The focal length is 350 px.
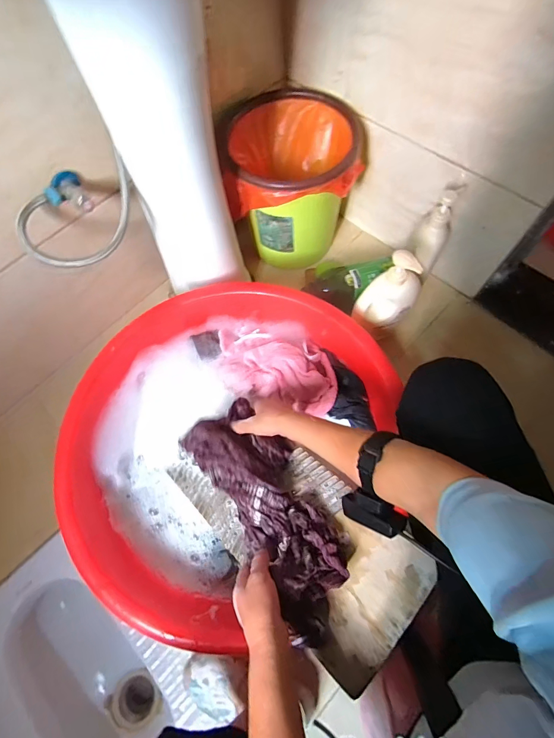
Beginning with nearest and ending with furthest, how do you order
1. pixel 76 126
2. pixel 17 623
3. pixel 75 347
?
1. pixel 76 126
2. pixel 17 623
3. pixel 75 347

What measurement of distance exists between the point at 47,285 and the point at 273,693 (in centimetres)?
74.9

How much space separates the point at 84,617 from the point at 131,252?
77.2 centimetres

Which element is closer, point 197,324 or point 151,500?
point 151,500

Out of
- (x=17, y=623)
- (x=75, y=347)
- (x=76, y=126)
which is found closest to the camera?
(x=76, y=126)

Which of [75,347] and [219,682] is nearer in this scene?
[219,682]

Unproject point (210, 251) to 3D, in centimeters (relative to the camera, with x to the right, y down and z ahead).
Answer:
(-13.2, -23.6, 70.5)

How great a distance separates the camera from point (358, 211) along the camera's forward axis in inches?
36.38

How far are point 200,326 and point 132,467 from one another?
301 millimetres

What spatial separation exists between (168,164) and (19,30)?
22.3cm

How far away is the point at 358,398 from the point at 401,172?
0.504 metres

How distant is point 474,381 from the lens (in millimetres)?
435

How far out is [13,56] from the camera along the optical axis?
463mm

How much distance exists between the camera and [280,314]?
2.357 feet

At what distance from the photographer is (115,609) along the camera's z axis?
1.636 ft

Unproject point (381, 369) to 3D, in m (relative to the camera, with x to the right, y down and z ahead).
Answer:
(0.181, 0.001, 0.610)

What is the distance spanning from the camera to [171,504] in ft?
2.089

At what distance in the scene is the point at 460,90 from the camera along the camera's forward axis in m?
0.560

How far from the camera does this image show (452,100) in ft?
1.898

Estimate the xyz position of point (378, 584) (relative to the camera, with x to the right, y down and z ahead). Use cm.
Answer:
(13.2, 28.2, 46.1)

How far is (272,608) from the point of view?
403 mm

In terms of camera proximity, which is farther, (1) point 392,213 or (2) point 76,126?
(1) point 392,213

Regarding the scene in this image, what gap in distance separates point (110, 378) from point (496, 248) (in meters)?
0.824
